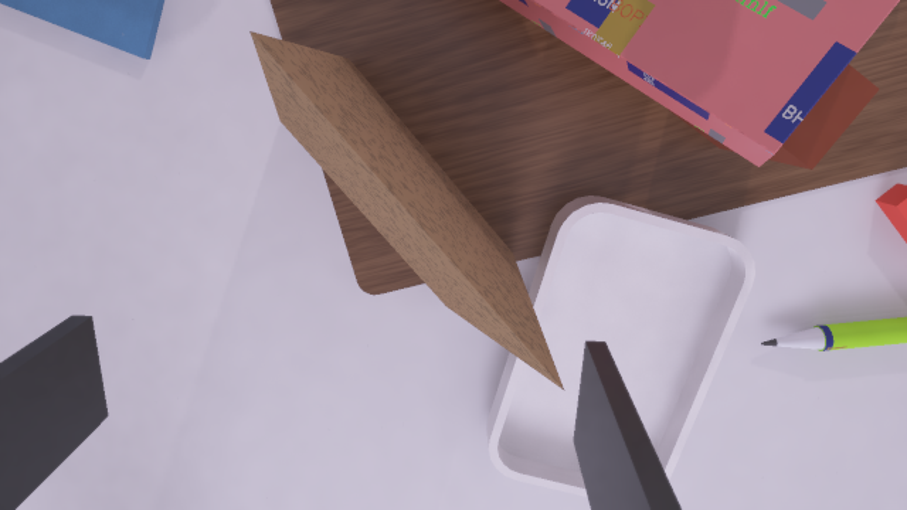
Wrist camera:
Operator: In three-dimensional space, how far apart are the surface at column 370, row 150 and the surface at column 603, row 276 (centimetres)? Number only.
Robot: 21.7
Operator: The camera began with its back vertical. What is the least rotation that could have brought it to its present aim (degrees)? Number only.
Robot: 75
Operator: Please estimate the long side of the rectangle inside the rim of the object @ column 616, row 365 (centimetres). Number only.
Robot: 18.0
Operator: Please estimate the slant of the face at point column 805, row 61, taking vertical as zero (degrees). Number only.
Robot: 66
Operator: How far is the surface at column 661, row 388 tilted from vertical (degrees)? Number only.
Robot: 90
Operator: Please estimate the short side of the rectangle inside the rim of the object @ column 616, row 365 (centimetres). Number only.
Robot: 11.1
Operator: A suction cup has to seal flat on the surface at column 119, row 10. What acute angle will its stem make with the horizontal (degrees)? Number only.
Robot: 90
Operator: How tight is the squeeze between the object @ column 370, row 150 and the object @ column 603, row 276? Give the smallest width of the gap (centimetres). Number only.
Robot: 1.8
